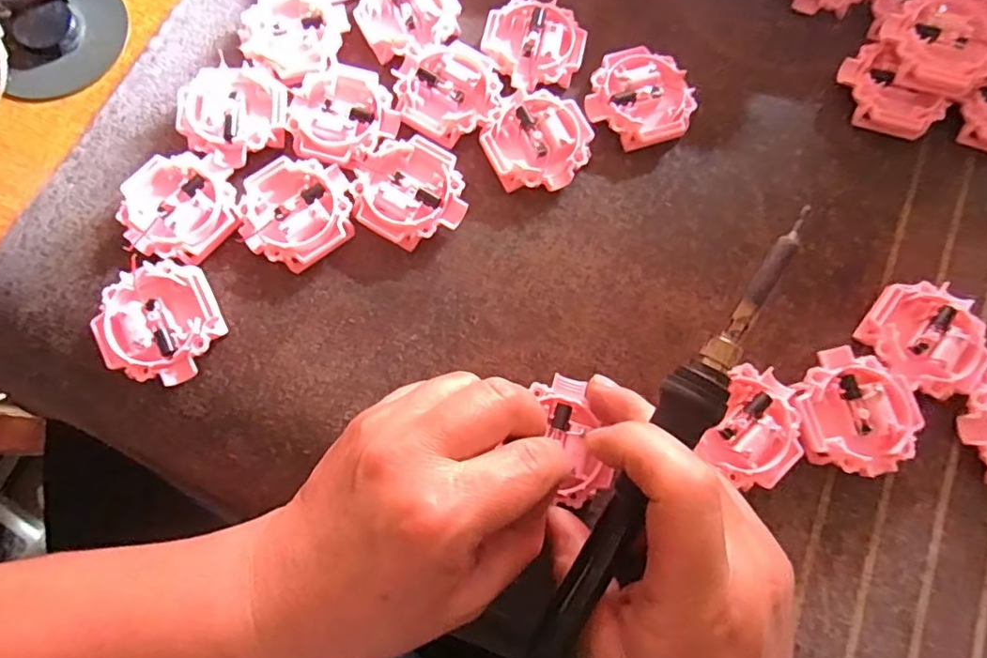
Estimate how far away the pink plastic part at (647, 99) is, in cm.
29.6
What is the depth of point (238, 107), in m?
0.282
